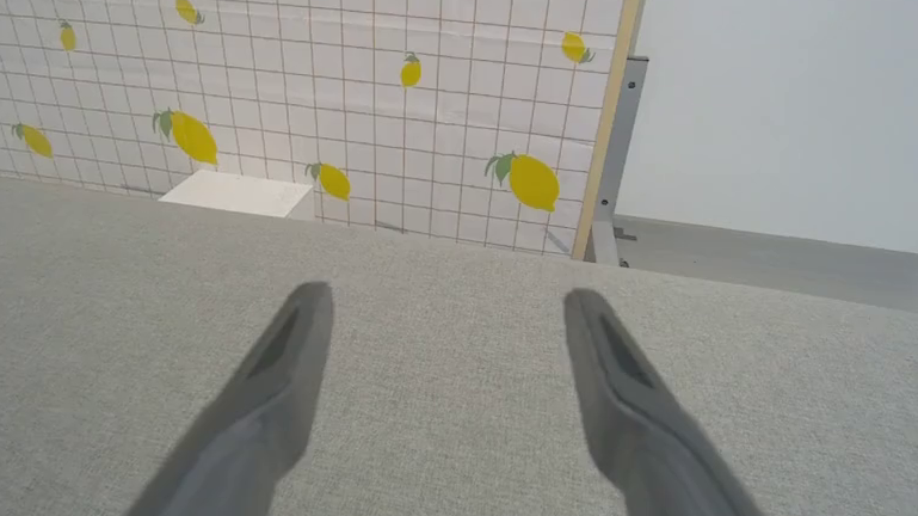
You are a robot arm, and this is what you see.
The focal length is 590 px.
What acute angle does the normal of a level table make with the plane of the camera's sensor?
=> 31 degrees.
